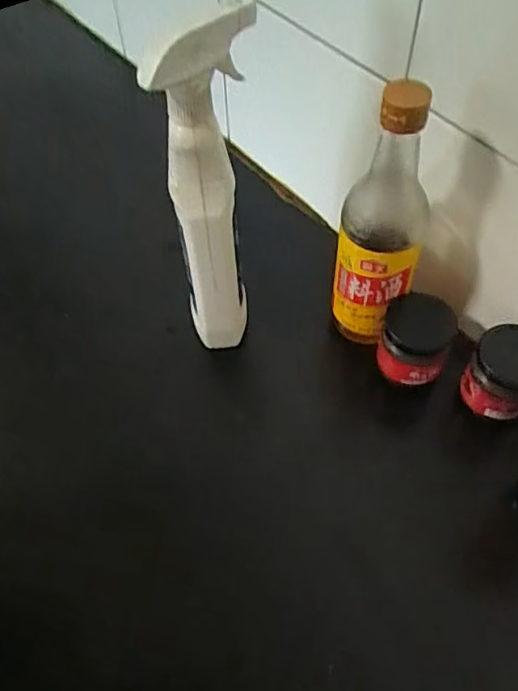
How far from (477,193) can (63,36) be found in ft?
2.255

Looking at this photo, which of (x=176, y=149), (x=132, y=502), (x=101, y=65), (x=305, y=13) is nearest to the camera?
(x=176, y=149)

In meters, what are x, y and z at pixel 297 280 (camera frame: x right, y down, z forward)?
(0.042, -0.070, 0.641)

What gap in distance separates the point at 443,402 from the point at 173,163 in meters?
0.331

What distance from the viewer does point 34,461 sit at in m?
0.568

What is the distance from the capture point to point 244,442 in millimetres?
566

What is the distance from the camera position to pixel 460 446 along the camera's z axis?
1.768ft

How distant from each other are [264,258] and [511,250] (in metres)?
0.267

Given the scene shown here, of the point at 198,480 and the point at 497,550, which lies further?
the point at 198,480

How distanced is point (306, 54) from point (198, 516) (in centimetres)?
43.4

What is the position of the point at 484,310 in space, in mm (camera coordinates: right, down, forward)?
(196, -30, 514)

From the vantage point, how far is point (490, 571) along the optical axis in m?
0.498

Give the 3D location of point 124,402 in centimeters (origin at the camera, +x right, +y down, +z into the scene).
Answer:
(-13.4, 5.6, 59.0)

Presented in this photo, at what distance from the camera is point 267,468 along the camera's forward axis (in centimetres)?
55.8

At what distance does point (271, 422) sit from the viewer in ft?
1.847

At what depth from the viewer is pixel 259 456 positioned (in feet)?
1.846

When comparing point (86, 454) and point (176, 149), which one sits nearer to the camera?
point (176, 149)

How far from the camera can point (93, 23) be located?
879 mm

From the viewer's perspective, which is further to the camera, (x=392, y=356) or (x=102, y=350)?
(x=102, y=350)

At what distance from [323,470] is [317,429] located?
3.9 centimetres

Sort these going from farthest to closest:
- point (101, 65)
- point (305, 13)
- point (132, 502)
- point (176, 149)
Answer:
point (101, 65) → point (132, 502) → point (305, 13) → point (176, 149)

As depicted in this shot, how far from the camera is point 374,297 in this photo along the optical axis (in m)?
0.497

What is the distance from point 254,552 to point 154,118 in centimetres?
59.8
